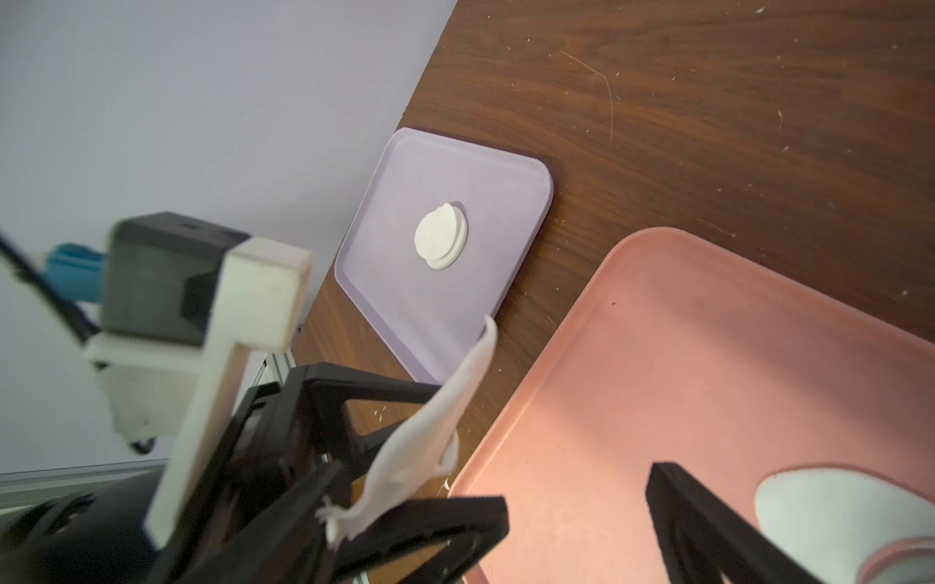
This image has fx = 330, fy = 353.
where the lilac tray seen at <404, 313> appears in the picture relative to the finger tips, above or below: Above.
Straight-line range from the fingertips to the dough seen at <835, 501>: 170 mm.
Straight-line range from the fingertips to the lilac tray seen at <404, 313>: 290 mm.
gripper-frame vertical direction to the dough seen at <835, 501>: Down.
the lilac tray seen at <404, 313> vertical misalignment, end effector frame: Down 93 mm.
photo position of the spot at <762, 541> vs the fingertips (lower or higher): Lower.
